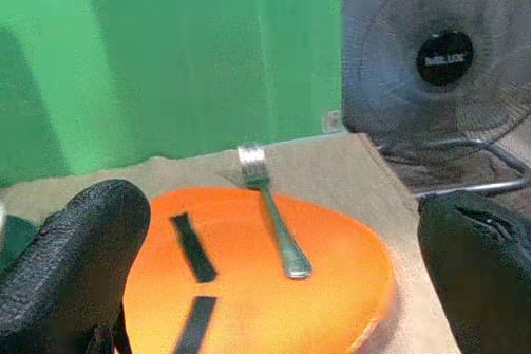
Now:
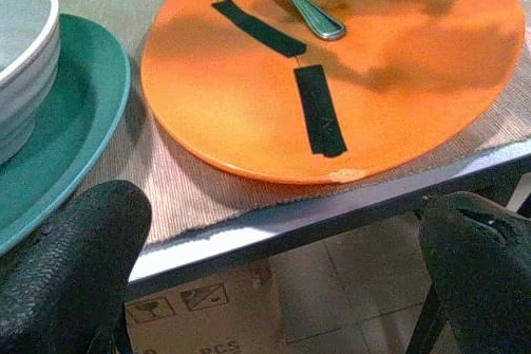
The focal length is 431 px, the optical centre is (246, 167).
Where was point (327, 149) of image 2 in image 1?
out of view
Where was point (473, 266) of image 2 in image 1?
on the gripper
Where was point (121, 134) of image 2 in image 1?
hidden
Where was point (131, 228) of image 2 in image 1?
on the gripper
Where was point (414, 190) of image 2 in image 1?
out of view
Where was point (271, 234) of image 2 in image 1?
out of view
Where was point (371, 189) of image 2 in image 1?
out of view
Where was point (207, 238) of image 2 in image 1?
out of view
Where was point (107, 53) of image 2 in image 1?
hidden
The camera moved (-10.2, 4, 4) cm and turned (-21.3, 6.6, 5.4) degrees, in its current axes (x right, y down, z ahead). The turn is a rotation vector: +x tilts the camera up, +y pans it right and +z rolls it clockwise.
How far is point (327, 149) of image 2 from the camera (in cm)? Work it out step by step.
Match in image 1: out of view, so can't triangulate
Depth ≈ 21.0 cm
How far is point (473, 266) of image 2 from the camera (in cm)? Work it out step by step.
Match in image 1: it moves with the camera, so can't triangulate
Depth ≈ 7.8 cm
